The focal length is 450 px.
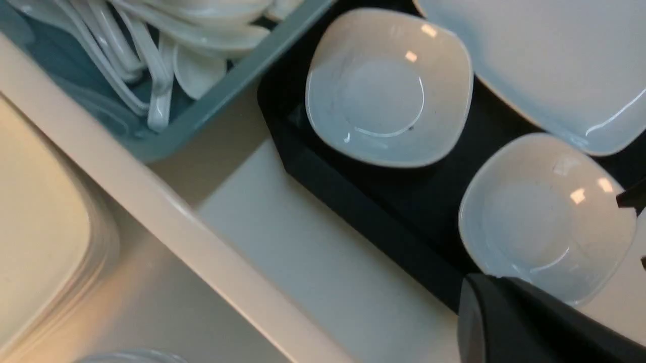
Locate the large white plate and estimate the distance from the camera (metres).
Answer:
[550,60], 0.384 metres

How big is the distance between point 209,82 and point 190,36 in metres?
0.037

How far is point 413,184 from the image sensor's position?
0.364m

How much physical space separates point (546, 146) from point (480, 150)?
0.049 meters

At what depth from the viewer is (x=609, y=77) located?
0.385 metres

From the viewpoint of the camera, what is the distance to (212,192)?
1.162 ft

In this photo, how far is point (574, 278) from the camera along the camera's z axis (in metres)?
0.353

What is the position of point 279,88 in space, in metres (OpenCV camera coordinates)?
(-0.036, -0.079, 0.364)

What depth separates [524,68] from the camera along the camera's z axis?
0.381 meters

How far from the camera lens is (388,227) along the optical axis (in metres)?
0.337

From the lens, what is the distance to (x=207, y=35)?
34.3cm

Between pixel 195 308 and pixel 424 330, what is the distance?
0.174 meters

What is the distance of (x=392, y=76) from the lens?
1.225ft

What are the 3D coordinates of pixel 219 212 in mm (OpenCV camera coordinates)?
(-81, 20, 352)

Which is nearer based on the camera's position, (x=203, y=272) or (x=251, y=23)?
(x=203, y=272)

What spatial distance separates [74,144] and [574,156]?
34.3 cm

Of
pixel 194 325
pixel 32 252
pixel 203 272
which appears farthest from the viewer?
pixel 194 325

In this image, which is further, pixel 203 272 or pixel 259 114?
pixel 259 114
